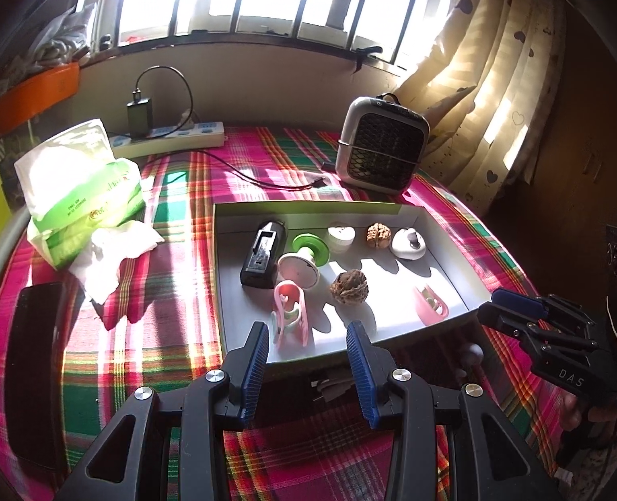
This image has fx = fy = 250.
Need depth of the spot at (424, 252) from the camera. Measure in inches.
9.7
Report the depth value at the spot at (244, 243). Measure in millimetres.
222
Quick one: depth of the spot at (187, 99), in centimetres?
43.0
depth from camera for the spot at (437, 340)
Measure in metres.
0.188
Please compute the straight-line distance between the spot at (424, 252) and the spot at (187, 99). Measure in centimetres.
55.3
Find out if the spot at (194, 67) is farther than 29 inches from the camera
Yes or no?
no
